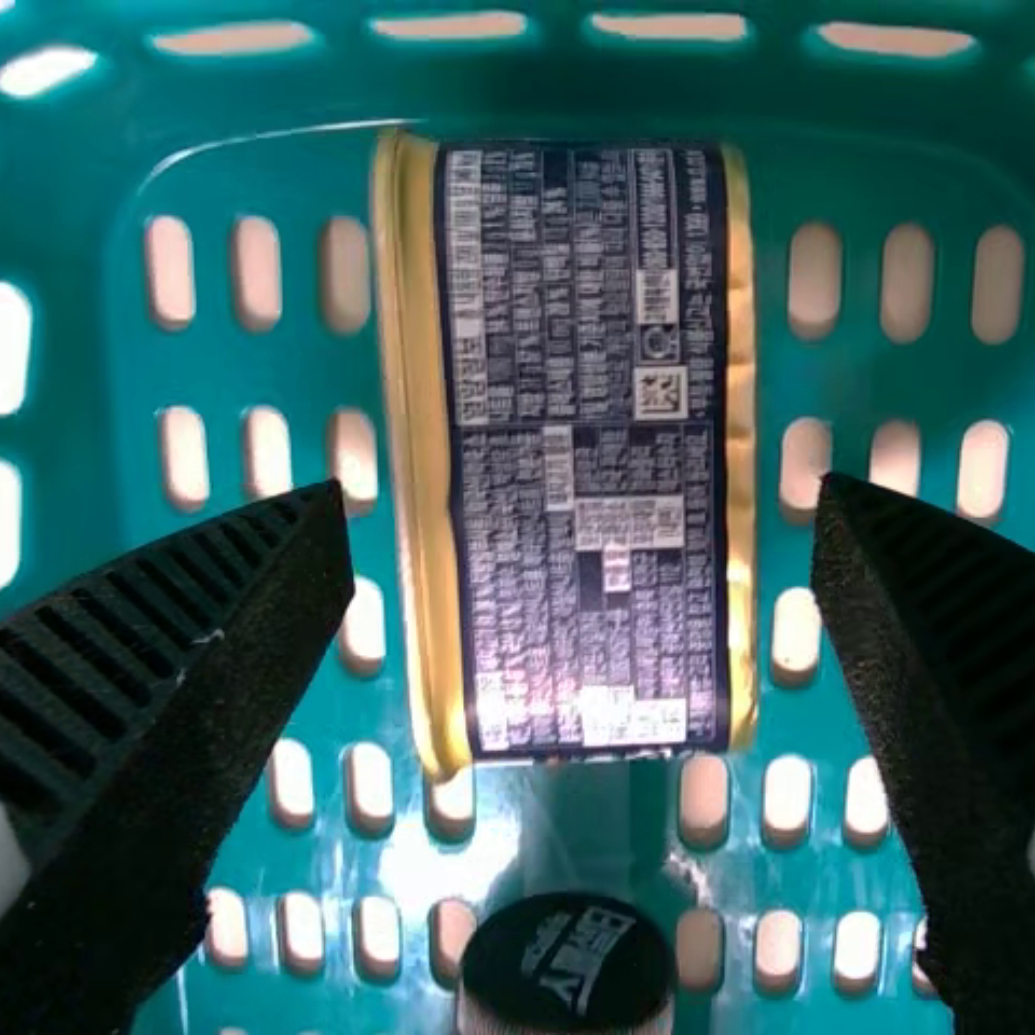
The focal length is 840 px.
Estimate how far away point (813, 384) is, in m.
0.17
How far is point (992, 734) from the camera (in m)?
0.08
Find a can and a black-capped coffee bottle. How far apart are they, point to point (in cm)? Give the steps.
Can: pixel (596, 453), depth ≈ 11.5 cm
Black-capped coffee bottle: pixel (568, 964), depth ≈ 14.9 cm
Offset across the image ≈ 8.9 cm
Depth offset = 14.9 - 11.5 = 3.4 cm
Straight-line distance = √(offset across the image² + depth offset²) = √(8.9² + 3.4²) = 9.5 cm
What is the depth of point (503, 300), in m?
0.11
